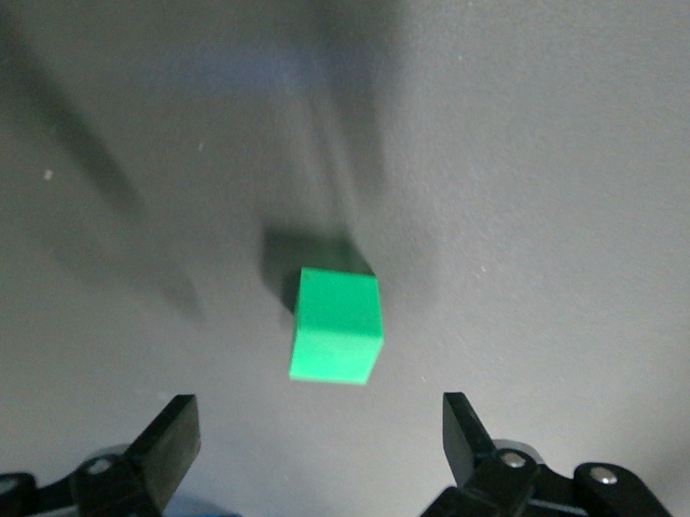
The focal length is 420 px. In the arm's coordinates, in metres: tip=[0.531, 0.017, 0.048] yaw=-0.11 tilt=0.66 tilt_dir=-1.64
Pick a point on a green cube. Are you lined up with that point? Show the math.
Green cube: pixel (339, 322)
Where the gripper would land if it went straight down: (322, 369)
Error right in the image ≈ 0.008 m
Error up in the image ≈ 0.025 m
Image right, in the arm's axes = (cos(yaw), sin(yaw)) = (cos(-0.11), sin(-0.11)) = (0.994, -0.110)
Image up, in the arm's axes = (-sin(yaw), cos(yaw)) = (0.110, 0.994)
Move = error right × image right + error up × image up = 0.008 × (0.994, -0.110) + 0.025 × (0.110, 0.994) = (0.011, 0.024) m
New position = tip + move = (0.531, 0.017) + (0.011, 0.024) = (0.542, 0.041) m
Distance to move = √(0.011² + 0.024²) = 0.026 m
Lined up (within 0.02 m)? 0.026 ≥ 0.02, so no
